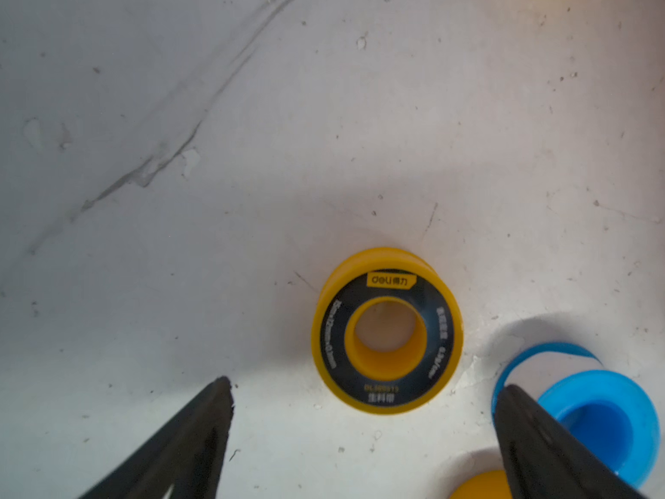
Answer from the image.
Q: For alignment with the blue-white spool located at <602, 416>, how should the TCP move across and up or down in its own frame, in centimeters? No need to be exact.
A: Move 9 centimeters to the right and 3 centimeters down.
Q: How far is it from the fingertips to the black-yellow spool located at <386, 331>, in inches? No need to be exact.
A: About 1 inch.
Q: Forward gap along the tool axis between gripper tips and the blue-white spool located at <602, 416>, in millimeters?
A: About 12 millimeters.
